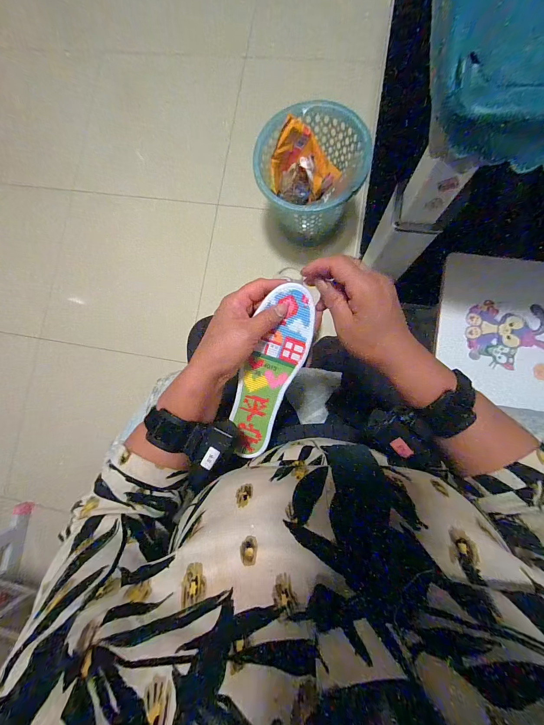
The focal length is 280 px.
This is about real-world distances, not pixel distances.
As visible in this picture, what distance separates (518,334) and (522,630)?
62.2cm

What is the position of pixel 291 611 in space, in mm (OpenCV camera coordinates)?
(12, 154, 174)

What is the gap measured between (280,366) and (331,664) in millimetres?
234

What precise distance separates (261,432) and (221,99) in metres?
1.674

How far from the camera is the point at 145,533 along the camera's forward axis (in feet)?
0.852

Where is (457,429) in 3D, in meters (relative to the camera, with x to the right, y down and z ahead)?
(0.169, 0.062, 0.258)

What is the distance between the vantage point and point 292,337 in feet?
1.021

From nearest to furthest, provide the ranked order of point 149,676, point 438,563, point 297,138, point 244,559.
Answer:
point 149,676 → point 438,563 → point 244,559 → point 297,138

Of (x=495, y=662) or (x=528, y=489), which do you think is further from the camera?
(x=528, y=489)

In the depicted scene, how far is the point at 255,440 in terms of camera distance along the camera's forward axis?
1.157ft

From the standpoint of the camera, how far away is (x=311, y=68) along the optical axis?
1.274 meters

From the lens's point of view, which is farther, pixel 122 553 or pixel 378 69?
pixel 378 69

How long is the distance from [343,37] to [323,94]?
187 mm

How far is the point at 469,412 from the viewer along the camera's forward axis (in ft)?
0.825

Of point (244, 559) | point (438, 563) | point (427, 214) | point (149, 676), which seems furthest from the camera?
point (427, 214)

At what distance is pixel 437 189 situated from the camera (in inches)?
16.71

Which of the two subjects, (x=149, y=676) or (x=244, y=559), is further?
(x=244, y=559)

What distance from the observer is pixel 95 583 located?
205mm

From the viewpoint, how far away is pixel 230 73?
129.0 centimetres

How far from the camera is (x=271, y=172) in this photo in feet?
2.664

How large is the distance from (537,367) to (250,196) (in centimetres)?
124.4

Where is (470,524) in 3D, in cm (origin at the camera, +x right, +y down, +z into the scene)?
(14.0, 11.5, 19.9)

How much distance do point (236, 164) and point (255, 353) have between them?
1.347 meters
